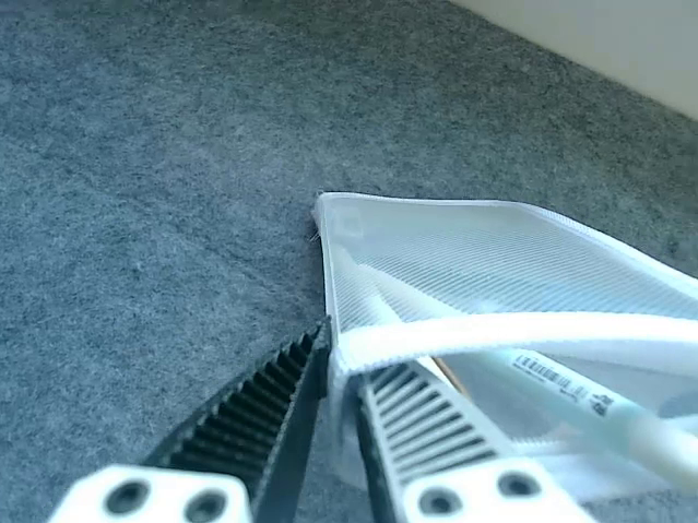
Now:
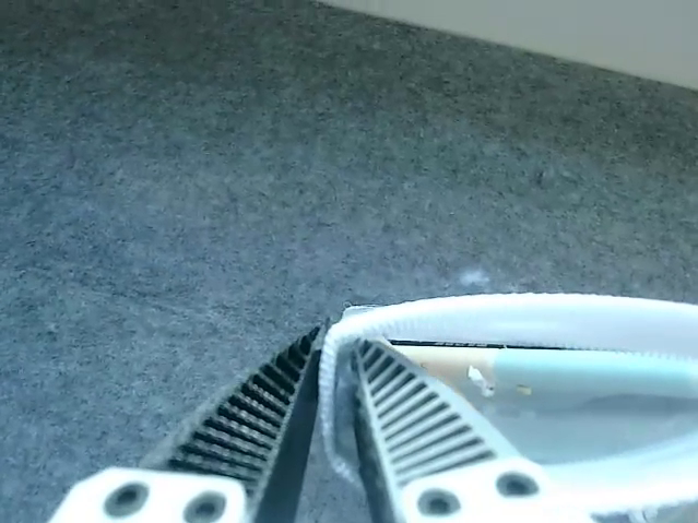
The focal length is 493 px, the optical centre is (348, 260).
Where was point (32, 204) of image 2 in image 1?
[148, 138]
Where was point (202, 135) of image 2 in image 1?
[329, 114]
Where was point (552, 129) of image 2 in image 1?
[693, 199]
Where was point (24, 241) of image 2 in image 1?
[132, 172]
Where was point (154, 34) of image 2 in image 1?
[305, 4]
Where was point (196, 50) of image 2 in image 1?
[342, 29]
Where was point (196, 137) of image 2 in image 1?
[323, 113]
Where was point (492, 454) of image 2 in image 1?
on the gripper
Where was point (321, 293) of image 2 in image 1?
hidden
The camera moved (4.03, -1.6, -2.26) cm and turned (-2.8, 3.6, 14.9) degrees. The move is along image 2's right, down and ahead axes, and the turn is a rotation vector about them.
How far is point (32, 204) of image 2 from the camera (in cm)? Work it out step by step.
In image 1: (148, 138)
Lens distortion: small
With the camera's turn undone = (148, 138) rotated by (2.8, -3.6, -14.9) degrees = (80, 171)
Parallax in x = 80 − 32 = 48 px
Pixels from centre = 80 − 348 = -268 px
Depth = (focal length × move right − pixels from centre × move ahead) ÷ parallax = (493 × 4.03 − (-268) × (-2.26)) ÷ 48 = (1986.79 − 605.68) ÷ 48 = 1381.11 ÷ 48 = 28.8 cm
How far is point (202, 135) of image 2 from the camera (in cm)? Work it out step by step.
In image 1: (329, 114)
Lens distortion: small
With the camera's turn undone = (329, 114) rotated by (2.8, -3.6, -14.9) degrees = (257, 101)
Parallax in x = 257 − 202 = 55 px
Pixels from centre = 257 − 348 = -91 px
Depth = (focal length × move right − pixels from centre × move ahead) ÷ parallax = (493 × 4.03 − (-91) × (-2.26)) ÷ 55 = (1986.79 − 205.66) ÷ 55 = 1781.13 ÷ 55 = 32.4 cm
